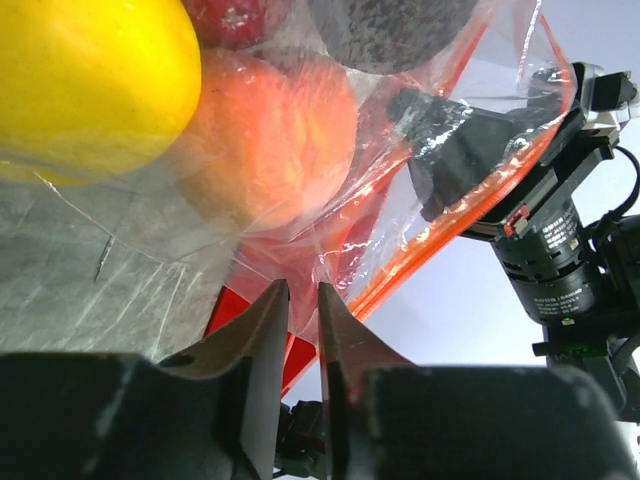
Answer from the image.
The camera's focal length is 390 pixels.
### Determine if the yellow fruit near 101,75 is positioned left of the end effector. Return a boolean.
true

